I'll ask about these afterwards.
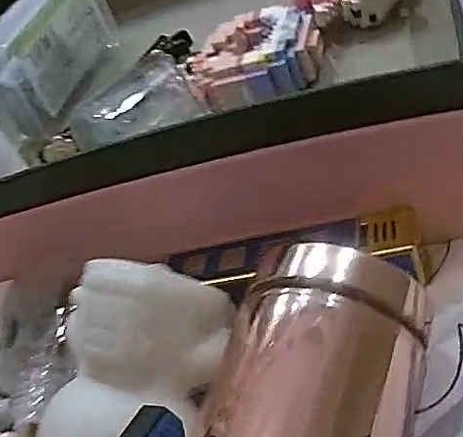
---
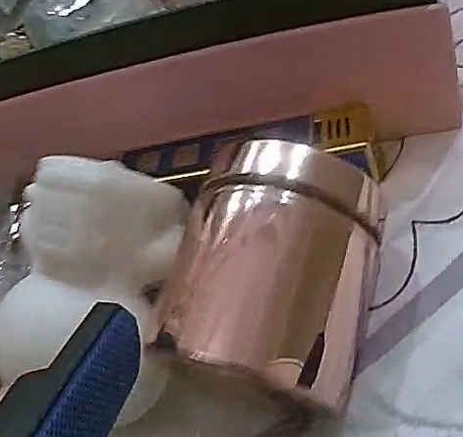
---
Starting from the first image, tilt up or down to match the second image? down
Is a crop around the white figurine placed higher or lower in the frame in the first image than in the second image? lower
